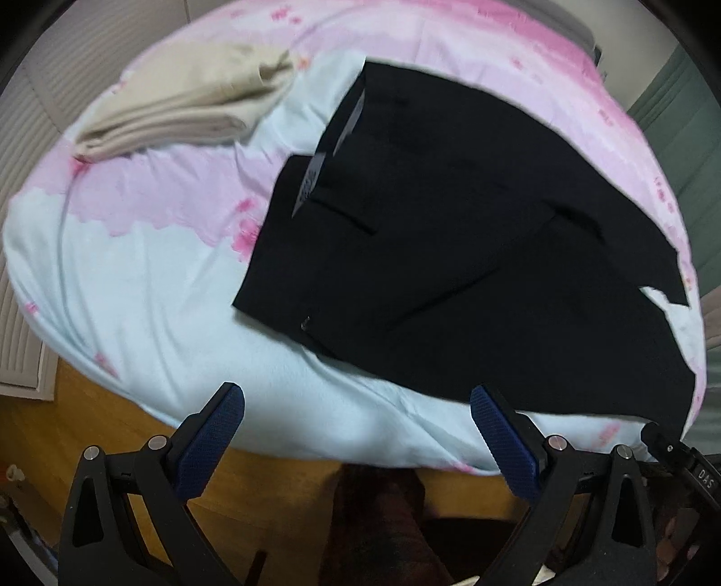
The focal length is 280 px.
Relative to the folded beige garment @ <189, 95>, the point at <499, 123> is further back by 6.4 cm.
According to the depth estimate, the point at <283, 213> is 16.1 cm from the camera.
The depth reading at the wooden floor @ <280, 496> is 59.3 cm.
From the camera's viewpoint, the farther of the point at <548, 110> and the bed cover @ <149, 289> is the point at <548, 110>.
